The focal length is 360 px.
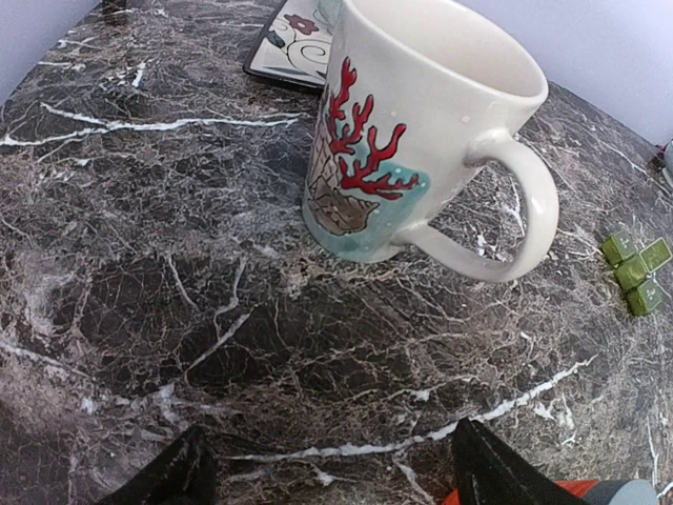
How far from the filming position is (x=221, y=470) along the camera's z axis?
0.146m

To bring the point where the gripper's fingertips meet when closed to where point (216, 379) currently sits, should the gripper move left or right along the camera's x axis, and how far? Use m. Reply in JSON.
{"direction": "left", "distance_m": 0.058}

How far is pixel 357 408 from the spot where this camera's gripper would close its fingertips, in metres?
0.089

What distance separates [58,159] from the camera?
0.664ft

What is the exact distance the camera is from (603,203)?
34.0cm

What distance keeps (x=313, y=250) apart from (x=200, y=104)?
153 mm

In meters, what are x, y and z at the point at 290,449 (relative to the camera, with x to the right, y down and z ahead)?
(-0.018, 0.096, 0.159)

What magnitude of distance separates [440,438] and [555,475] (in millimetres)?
101

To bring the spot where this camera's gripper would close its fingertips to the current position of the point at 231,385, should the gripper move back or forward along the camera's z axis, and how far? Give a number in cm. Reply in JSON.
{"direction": "forward", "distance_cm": 7.5}

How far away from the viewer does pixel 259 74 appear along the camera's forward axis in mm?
261

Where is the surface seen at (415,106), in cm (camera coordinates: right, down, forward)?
(2.9, -4.9, 11.1)

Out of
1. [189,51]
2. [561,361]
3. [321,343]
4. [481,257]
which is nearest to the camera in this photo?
[481,257]

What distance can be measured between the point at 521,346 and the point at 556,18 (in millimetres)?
535

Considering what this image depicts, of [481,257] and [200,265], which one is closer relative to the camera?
[481,257]

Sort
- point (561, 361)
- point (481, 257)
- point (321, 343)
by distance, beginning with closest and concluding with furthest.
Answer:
point (481, 257) < point (321, 343) < point (561, 361)

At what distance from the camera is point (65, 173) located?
199 millimetres

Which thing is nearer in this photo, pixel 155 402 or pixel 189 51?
pixel 155 402

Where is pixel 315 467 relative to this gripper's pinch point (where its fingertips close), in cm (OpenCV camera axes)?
(-0.8, 5.1, 6.5)

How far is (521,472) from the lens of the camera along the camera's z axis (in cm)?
6.0

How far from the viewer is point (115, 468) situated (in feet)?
0.432

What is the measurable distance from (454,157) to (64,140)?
26.3 centimetres

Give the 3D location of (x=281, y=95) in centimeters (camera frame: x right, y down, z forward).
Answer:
(-3.9, -13.3, 28.1)

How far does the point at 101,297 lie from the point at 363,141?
0.157 meters

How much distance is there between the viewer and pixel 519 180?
105mm

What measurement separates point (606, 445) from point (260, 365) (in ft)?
0.874

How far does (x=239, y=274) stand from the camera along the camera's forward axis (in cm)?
19.8

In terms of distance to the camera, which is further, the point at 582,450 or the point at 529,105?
the point at 582,450
